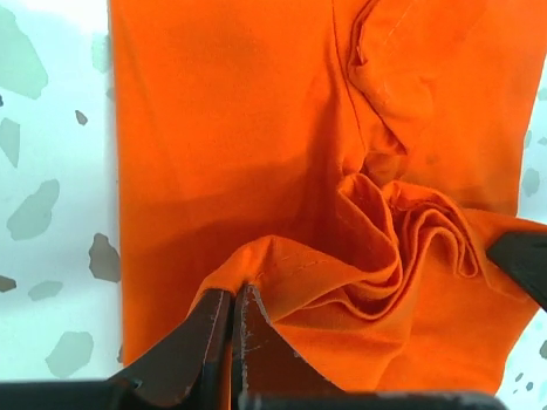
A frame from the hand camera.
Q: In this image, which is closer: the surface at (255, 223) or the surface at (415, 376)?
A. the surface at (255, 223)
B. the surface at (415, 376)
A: A.
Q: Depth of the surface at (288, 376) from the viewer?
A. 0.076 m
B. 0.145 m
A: A.
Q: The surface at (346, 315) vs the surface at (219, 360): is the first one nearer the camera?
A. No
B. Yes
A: A.
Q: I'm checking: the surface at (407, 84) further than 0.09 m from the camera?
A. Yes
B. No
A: A.
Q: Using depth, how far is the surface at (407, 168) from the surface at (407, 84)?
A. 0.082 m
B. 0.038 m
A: B.
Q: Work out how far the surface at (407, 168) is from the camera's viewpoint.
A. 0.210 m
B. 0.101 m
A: A.
